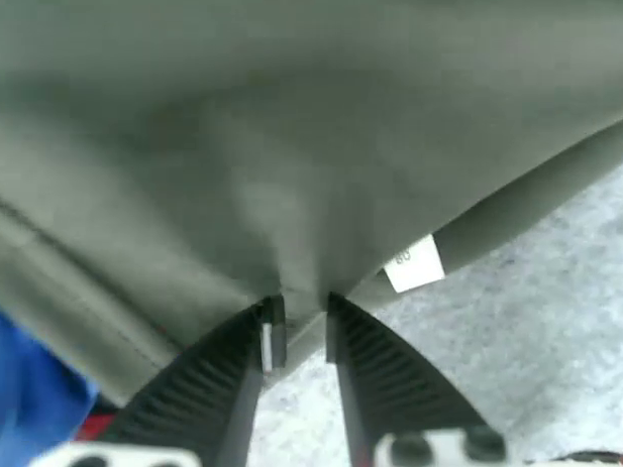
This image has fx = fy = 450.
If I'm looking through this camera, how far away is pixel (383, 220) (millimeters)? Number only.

124

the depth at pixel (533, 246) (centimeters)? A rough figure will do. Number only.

15

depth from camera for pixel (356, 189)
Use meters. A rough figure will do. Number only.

0.12

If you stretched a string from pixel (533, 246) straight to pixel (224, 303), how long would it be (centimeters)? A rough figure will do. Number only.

10

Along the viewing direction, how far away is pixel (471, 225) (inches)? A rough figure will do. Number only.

5

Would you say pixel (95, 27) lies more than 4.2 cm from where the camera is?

Yes.

